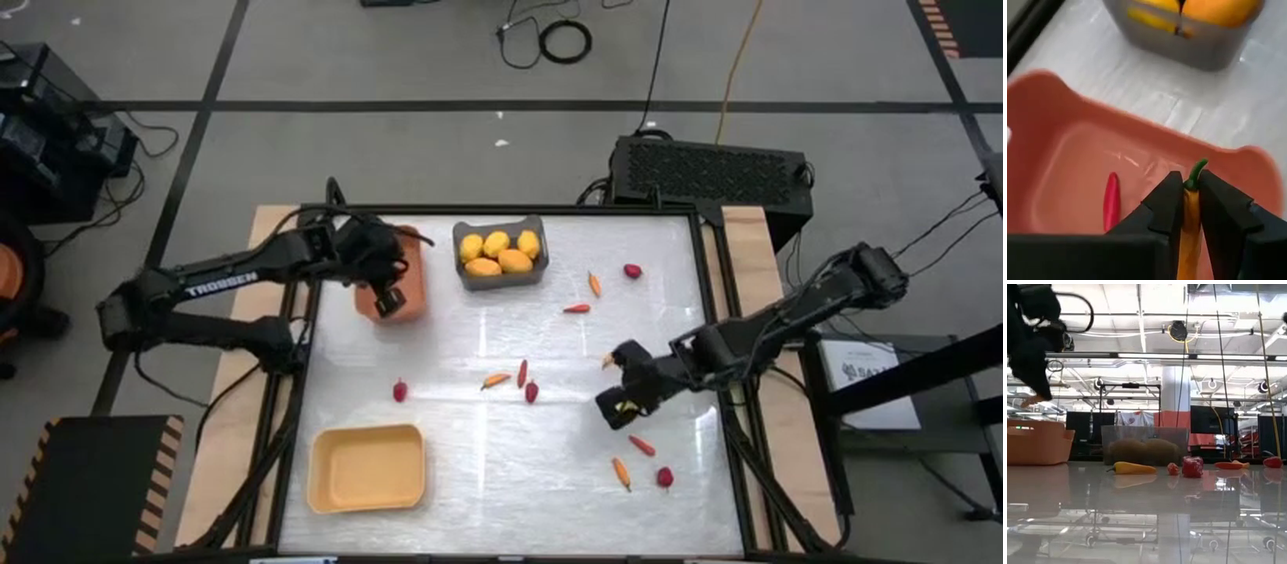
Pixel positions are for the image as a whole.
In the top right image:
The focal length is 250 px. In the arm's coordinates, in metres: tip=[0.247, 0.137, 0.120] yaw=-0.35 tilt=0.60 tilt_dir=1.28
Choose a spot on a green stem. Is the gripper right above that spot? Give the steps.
Green stem: pixel (1191, 184)
Where the gripper would land: (1184, 197)
Gap right in the image ≈ 0.000 m
Gap up in the image ≈ 0.000 m
Image right, in the arm's axes = (cos(yaw), sin(yaw)) = (cos(-0.35), sin(-0.35)) = (0.939, -0.343)
Image up, in the arm's axes = (-sin(yaw), cos(yaw)) = (0.343, 0.939)
Move = gap right * image right + gap up * image up = 0.000 * (0.939, -0.343) + 0.000 * (0.343, 0.939) = (0.000, 0.000) m
Goal = tip + move = (0.247, 0.137) + (0.000, 0.000) = (0.247, 0.137) m
Distance to move = sqrt(0.000^2 + 0.000^2) = 0.000 m
Lined up (within 0.02 m)? 0.000 < 0.02, so yes
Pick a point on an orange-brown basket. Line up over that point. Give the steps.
Orange-brown basket: pixel (1026, 187)
Where the gripper would land: (1184, 197)
Gap right in the image ≈ -0.142 m
Gap up in the image ≈ 0.010 m
Image right, in the arm's axes = (cos(yaw), sin(yaw)) = (cos(-0.35), sin(-0.35)) = (0.939, -0.343)
Image up, in the arm's axes = (-sin(yaw), cos(yaw)) = (0.343, 0.939)
Move = gap right * image right + gap up * image up = -0.142 * (0.939, -0.343) + 0.010 * (0.343, 0.939) = (-0.130, 0.058) m
Goal = tip + move = (0.247, 0.137) + (-0.130, 0.058) = (0.117, 0.195) m
Distance to move = sqrt((-0.130)^2 + 0.058^2) = 0.142 m
Already lined up (within 0.02 m)? 0.142 >= 0.02, so no
